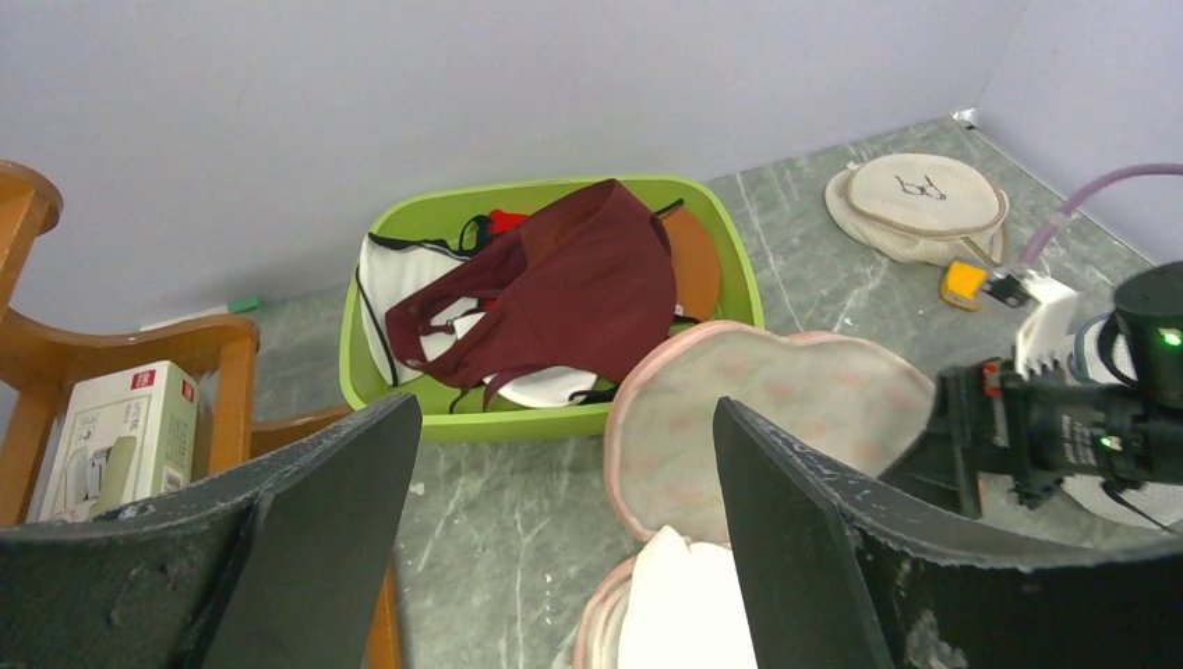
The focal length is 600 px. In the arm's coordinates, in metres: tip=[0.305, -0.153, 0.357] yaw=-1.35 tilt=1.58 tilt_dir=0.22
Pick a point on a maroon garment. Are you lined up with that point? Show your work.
Maroon garment: pixel (576, 271)
Spot straight below the gripper: below the picture
Error right in the picture ~ -0.018 m
Error up in the picture ~ 0.293 m
Picture right, in the arm's axes = (cos(yaw), sin(yaw)) = (cos(-1.35), sin(-1.35)) = (0.219, -0.976)
Picture up, in the arm's axes = (-sin(yaw), cos(yaw)) = (0.976, 0.219)
Move = error right * picture right + error up * picture up = -0.018 * (0.219, -0.976) + 0.293 * (0.976, 0.219) = (0.282, 0.082) m
New position = tip + move = (0.305, -0.153) + (0.282, 0.082) = (0.587, -0.071) m
Length of the move = sqrt(0.282**2 + 0.082**2) = 0.294 m
Lined up (within 0.02 m)? 0.294 >= 0.02, so no
